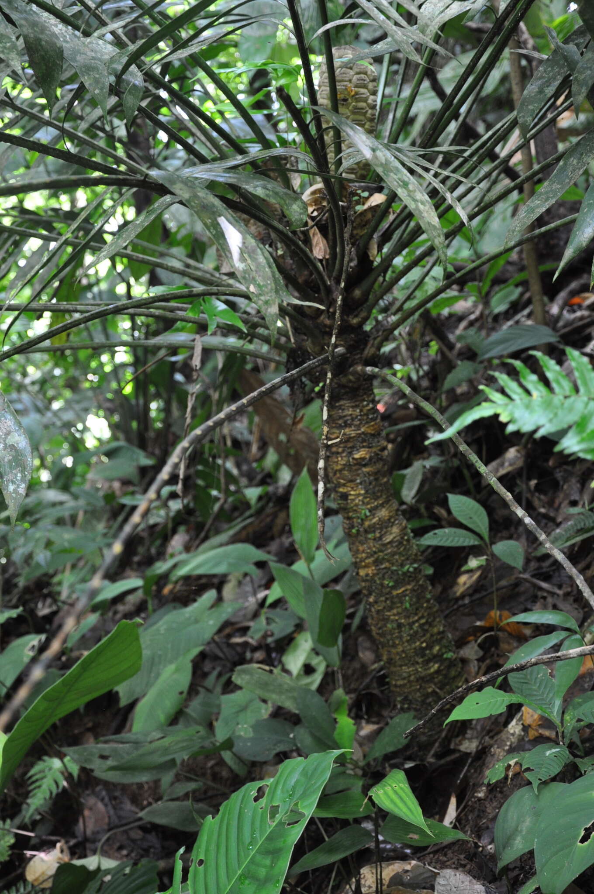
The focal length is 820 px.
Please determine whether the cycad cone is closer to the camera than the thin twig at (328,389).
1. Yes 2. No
2. No
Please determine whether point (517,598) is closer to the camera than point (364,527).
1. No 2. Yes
1. No
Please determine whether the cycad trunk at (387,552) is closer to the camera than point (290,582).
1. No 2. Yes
2. Yes
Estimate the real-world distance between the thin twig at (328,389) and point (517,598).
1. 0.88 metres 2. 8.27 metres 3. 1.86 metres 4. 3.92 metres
1. 0.88 metres
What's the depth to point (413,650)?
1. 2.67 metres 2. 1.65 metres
2. 1.65 metres
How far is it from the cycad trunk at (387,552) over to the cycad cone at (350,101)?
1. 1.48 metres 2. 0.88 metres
2. 0.88 metres
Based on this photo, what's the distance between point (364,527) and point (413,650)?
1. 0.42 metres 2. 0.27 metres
2. 0.27 metres
